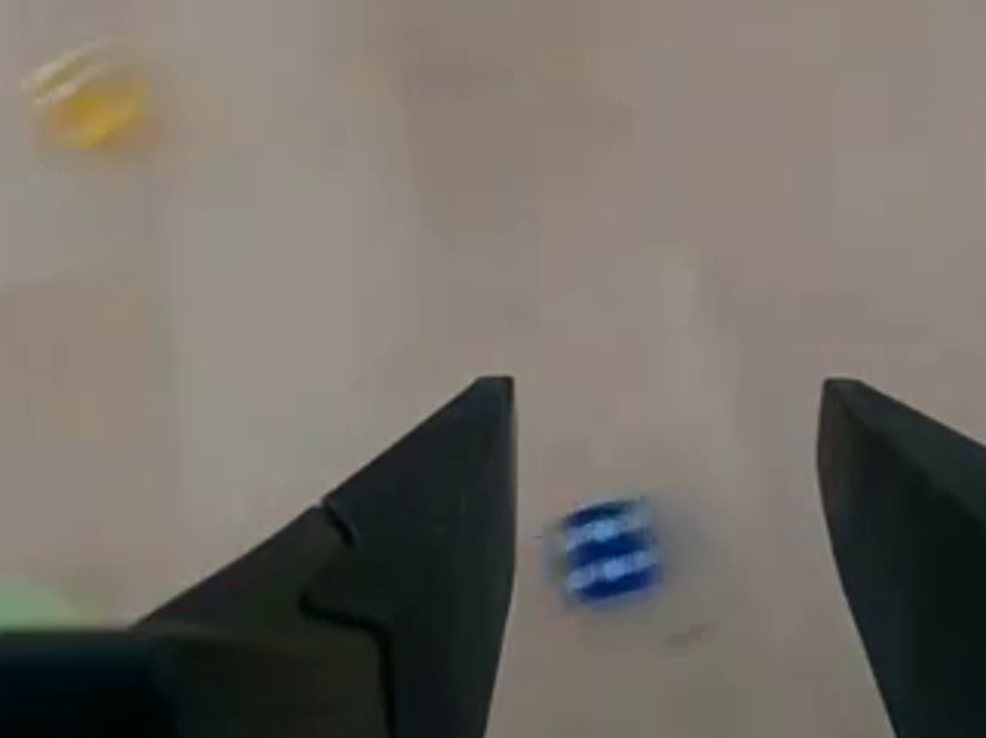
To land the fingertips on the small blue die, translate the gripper 0.3 in left, 1.8 in down and 1.4 in forward.
